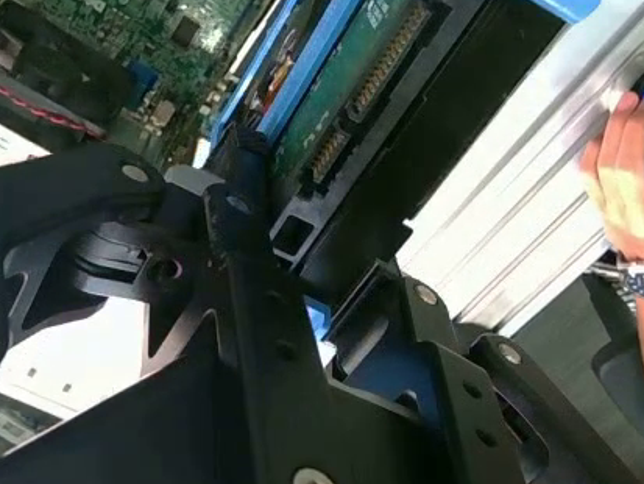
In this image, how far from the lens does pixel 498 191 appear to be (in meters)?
0.537

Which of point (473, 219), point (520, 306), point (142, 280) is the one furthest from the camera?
point (520, 306)

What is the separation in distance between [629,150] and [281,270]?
425 millimetres

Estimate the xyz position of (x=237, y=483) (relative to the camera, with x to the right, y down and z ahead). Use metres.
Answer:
(-0.009, 0.025, 0.065)

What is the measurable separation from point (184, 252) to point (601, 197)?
0.464 m

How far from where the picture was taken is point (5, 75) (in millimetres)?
295

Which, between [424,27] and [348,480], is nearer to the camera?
[348,480]

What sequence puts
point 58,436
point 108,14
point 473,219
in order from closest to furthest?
point 58,436 < point 108,14 < point 473,219

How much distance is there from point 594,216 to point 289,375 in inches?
21.07

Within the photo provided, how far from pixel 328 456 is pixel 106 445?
0.024m

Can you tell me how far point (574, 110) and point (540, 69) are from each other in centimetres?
4.6

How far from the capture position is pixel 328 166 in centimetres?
12.5

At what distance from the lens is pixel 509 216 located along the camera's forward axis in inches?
21.70

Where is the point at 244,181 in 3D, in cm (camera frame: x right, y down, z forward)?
(-1.7, -1.3, 13.5)

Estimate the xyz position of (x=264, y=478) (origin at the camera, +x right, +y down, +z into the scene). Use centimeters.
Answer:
(-0.6, 2.4, 6.2)

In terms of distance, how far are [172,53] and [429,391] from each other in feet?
1.289

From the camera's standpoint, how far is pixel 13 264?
3.26 inches

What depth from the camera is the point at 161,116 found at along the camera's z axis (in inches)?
17.06

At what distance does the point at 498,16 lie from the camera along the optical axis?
11.2 cm

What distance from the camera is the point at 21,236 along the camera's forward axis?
0.265 ft

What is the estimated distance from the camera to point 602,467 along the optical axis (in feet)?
0.335

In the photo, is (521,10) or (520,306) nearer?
(521,10)
